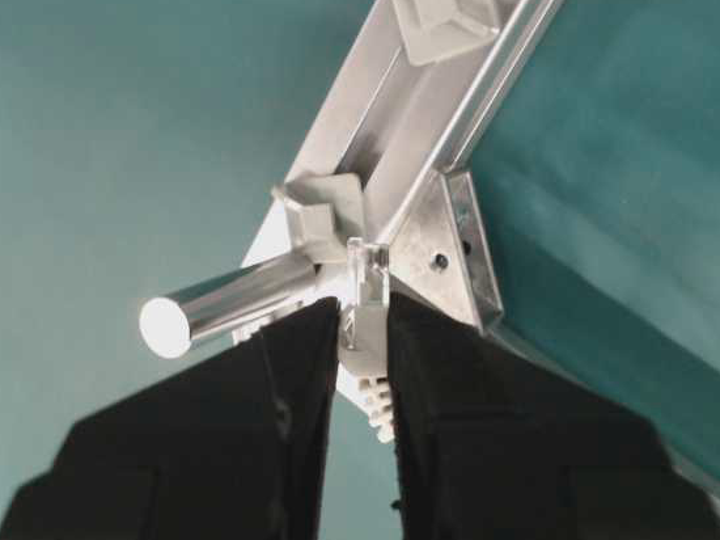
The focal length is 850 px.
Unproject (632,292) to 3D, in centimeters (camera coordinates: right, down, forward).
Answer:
(6.5, 0.5, 20.2)

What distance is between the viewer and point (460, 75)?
0.181 m

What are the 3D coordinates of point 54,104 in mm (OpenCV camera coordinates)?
(-98, -53, 275)

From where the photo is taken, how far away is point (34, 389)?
30.3cm

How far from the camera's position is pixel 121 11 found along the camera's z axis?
0.257 m

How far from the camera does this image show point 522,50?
19.2cm

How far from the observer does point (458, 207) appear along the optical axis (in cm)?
19.8

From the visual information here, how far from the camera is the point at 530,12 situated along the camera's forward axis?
0.584 feet

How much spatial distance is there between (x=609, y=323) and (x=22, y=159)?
197 millimetres

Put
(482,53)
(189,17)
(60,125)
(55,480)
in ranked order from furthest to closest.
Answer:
(60,125), (189,17), (482,53), (55,480)

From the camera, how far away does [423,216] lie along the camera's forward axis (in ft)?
0.639

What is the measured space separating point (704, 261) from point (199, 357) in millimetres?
151

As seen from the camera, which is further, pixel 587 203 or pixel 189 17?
pixel 189 17

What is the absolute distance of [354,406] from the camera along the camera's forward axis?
0.244m

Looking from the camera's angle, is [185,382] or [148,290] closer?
[185,382]

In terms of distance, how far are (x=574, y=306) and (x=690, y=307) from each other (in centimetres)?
2.7

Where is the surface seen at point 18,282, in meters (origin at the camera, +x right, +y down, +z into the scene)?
(-0.119, 0.004, 0.297)

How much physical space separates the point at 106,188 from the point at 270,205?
0.202 feet

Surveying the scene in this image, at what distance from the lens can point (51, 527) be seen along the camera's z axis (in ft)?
0.230

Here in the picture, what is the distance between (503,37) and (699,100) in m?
0.049

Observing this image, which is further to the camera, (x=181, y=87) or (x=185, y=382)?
(x=181, y=87)

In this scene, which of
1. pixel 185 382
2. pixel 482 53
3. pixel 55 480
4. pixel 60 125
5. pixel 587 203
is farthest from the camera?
pixel 60 125

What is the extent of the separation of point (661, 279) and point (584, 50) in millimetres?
56
